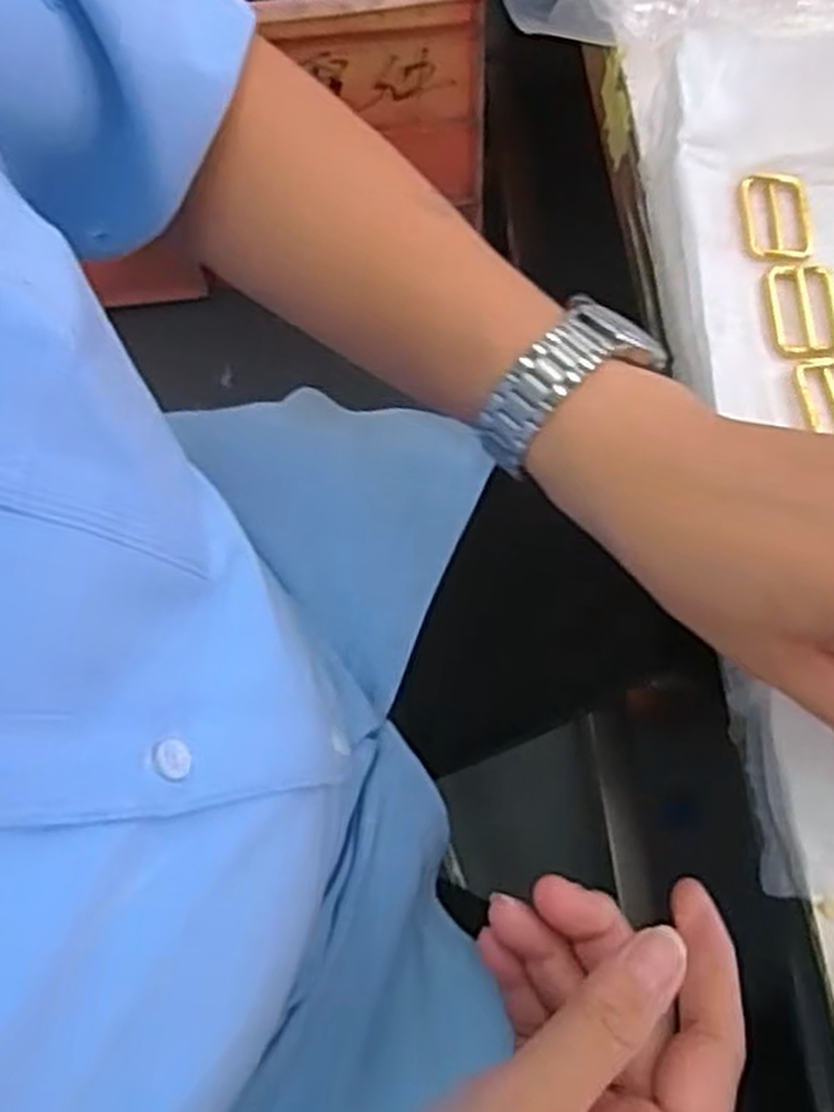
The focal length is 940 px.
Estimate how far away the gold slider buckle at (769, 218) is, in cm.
42.8
